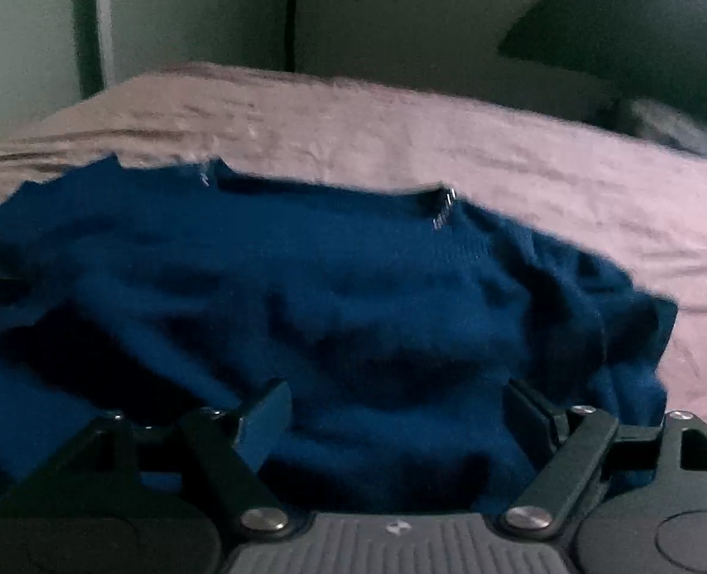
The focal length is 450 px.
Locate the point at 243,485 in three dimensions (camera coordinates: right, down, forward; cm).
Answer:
(-1.8, 3.2, 6.6)

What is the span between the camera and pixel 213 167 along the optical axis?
1.086 feet

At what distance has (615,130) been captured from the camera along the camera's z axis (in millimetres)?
932

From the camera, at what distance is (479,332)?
19.0cm

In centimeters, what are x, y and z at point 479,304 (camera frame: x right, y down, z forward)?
(6.0, 0.8, 20.8)

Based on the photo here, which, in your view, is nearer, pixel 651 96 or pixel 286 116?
pixel 286 116

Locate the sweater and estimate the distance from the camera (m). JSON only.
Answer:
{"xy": [343, 288], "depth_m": 0.205}

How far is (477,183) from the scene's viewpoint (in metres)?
0.35

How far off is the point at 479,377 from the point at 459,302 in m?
0.04

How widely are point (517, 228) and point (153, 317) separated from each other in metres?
0.23

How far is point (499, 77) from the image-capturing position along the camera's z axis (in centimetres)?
122.9

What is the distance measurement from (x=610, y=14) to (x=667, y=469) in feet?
4.59

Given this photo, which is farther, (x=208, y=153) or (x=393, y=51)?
(x=393, y=51)

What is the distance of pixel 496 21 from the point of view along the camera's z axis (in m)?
1.14

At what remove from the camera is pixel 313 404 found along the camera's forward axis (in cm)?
16.6

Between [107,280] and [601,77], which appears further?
[601,77]

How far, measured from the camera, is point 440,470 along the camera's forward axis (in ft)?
0.46

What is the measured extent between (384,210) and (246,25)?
126.0 cm
